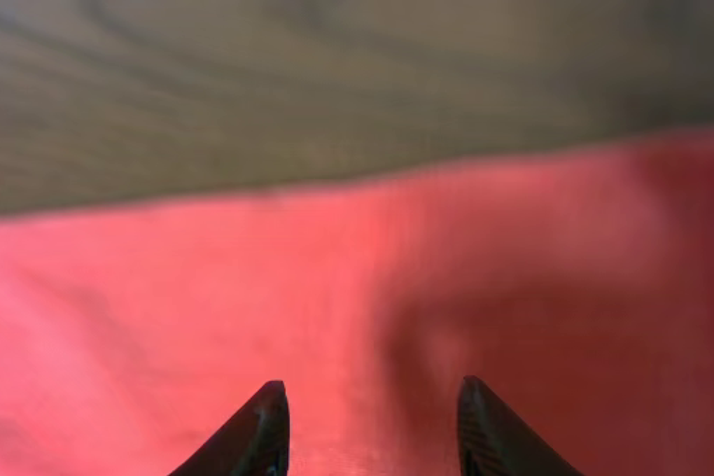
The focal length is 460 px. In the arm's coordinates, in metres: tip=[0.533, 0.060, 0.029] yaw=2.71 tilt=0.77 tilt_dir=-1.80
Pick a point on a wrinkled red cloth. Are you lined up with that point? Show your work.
Wrinkled red cloth: at (592, 275)
Where the gripper would land if lowered vertically: (393, 412)
Gap right in the image ≈ 0.058 m
Gap up in the image ≈ 0.038 m
Image right, in the arm's axes = (cos(yaw), sin(yaw)) = (cos(2.71), sin(2.71)) = (-0.908, 0.418)
Image up, in the arm's axes = (-sin(yaw), cos(yaw)) = (-0.418, -0.908)
Move = gap right * image right + gap up * image up = 0.058 * (-0.908, 0.418) + 0.038 * (-0.418, -0.908) = (-0.069, -0.010) m
Goal = tip + move = (0.533, 0.060) + (-0.069, -0.010) = (0.464, 0.050) m
Distance to move = sqrt((-0.069)^2 + (-0.010)^2) = 0.070 m
Lined up (within 0.02 m)? 0.070 >= 0.02, so no
